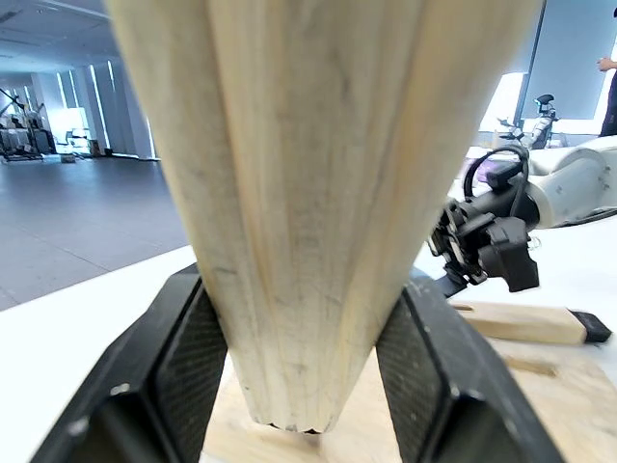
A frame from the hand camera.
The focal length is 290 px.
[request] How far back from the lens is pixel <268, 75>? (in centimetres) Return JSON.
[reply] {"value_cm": 3.6}
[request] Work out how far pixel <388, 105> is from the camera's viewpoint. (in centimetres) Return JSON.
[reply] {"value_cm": 3.9}
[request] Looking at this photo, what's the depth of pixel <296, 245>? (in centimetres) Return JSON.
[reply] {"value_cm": 5.5}
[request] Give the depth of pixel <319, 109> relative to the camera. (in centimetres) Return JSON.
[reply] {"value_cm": 3.9}
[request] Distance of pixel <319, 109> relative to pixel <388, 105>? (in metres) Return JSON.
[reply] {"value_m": 0.009}
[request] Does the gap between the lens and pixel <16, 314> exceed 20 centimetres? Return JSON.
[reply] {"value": true}
